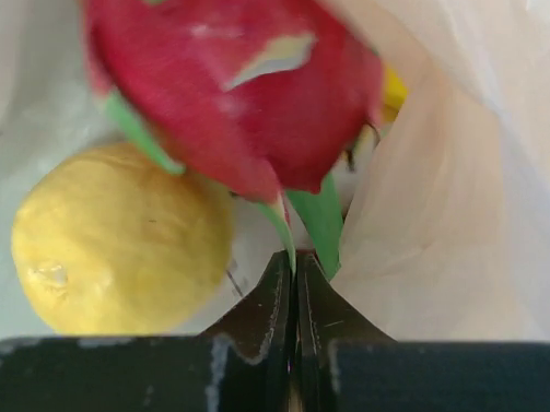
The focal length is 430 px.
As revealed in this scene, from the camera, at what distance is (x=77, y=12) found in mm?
173

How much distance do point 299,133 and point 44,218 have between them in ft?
0.286

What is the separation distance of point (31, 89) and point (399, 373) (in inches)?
7.46

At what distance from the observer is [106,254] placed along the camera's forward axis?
0.463ft

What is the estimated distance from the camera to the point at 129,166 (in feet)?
0.489

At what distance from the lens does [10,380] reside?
0.034m

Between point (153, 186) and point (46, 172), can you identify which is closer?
point (153, 186)

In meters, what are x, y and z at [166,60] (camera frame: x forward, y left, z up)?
(0.128, 0.032, 0.043)

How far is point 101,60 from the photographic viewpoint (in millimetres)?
132

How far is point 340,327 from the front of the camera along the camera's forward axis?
0.272 ft

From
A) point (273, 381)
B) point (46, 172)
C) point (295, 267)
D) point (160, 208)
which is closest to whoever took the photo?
point (273, 381)

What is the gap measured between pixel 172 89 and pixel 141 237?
5.0cm

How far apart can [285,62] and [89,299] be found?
3.87 inches

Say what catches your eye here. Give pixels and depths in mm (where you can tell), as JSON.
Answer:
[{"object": "round yellow fruit", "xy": [124, 242], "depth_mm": 143}, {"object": "red fruit", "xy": [240, 89], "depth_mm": 130}, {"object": "plastic bag", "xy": [490, 165]}]

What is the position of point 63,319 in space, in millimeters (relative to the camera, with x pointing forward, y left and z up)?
(145, 70, -38)

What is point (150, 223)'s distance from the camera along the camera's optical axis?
14.7 centimetres

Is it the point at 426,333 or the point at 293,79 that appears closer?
the point at 293,79

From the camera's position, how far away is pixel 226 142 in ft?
0.437
